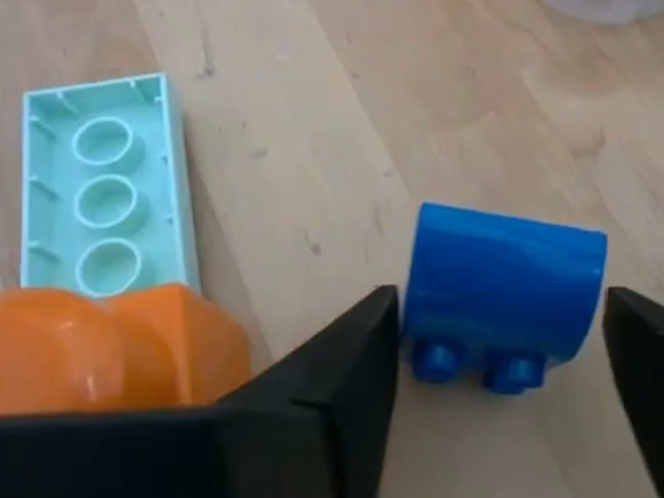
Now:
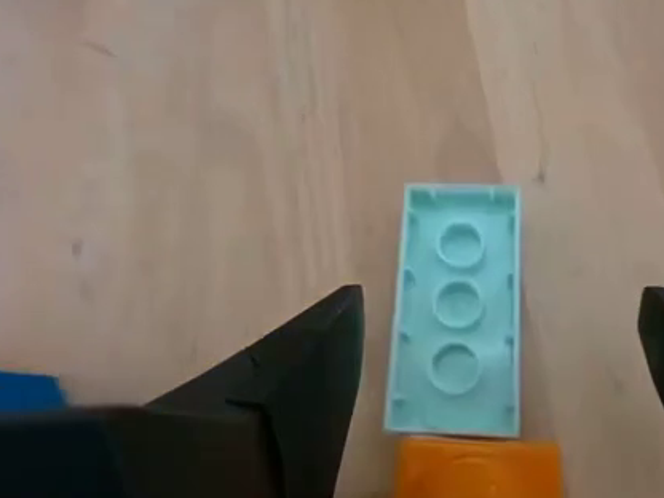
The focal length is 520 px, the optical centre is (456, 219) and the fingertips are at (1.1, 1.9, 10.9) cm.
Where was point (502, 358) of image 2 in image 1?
[167, 242]
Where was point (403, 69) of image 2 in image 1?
out of view
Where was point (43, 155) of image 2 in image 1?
out of view
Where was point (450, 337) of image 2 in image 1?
[101, 238]
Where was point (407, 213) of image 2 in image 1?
[29, 121]
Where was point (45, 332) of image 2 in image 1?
out of view
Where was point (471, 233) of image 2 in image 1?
[120, 133]
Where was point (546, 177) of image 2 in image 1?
[215, 72]
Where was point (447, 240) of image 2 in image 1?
[92, 145]
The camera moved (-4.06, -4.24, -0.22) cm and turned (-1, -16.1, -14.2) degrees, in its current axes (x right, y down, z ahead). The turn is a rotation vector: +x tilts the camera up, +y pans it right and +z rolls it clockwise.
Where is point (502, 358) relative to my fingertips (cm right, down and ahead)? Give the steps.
In image 1: (167, 242)
Lens distortion: small
With the camera's turn undone = (167, 242) rotated by (1, 16.1, 14.2) degrees = (339, 184)
Parallax in y = 184 - 358 = -174 px
Pixels from centre = 184 - 219 = -35 px
Depth = (focal length · move down - pixels from centre · move ahead) / parallax = (520 · (-4.24) - (-35) · (-0.22)) / (-174) = (-2204.8 - 7.7) / (-174) = -2212.5 / (-174) = 12.7 cm
Right of the camera = (x - centre x) · depth / focal length = (502 - 456) · 12.7 / 520 = 1.1 cm
Down from the camera = (y - centre y) · depth / focal length = (358 - 219) · 12.7 / 520 = 3.4 cm
From the fingertips = (right, down, depth) - fingertips = (1.1, 3.4, 12.7) - (1.1, 1.9, 10.9) = (0.0, 1.5, 1.8) cm
Would closing now pinch that exact spot? no
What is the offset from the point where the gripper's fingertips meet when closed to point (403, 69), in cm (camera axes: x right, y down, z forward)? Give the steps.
In image 1: out of view, so can't triangulate
Depth by eye ≈ 17.4 cm
Right of the camera = (x - centre x) · depth / focal length = (403 - 456) · 17.4 / 520 = -1.8 cm
Down from the camera = (y - centre y) · depth / focal length = (69 - 219) · 17.4 / 520 = -5.0 cm
From the fingertips = (right, down, depth) - fingertips = (-1.8, -5.0, 17.4) - (1.1, 1.9, 10.9) = (-2.9, -6.9, 6.5) cm
Would closing now pinch that exact spot? no
